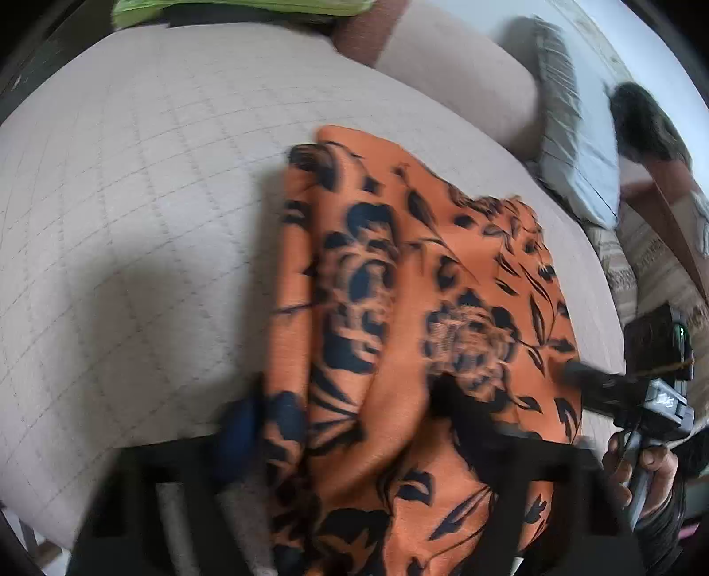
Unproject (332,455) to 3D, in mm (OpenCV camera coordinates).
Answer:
(-8, 53, 84)

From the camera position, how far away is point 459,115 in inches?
17.89

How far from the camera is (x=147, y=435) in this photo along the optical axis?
96 mm

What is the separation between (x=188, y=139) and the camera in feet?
0.530

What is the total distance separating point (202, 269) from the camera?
0.139 metres

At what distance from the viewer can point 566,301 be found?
1.071ft

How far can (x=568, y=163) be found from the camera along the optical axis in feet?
1.251

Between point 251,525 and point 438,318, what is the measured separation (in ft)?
0.489

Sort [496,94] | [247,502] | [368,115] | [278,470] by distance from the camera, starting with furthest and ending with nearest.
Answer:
[496,94], [368,115], [247,502], [278,470]

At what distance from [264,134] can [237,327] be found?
0.171 meters

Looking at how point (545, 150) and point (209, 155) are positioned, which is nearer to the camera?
point (209, 155)

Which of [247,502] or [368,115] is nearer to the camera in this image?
[247,502]

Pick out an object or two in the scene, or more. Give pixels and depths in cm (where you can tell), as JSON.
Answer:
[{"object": "grey-blue pillow", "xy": [571, 146]}, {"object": "beige pillow", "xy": [465, 84], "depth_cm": 39.2}, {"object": "beige quilted bed cover", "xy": [132, 199], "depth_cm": 12.8}]

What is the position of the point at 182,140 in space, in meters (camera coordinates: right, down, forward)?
(-0.140, -0.133, 0.159)

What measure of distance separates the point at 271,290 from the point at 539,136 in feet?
2.300

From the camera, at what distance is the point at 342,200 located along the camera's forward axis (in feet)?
0.390

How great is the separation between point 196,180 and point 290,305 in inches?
5.18

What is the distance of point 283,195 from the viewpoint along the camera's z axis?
0.181 metres
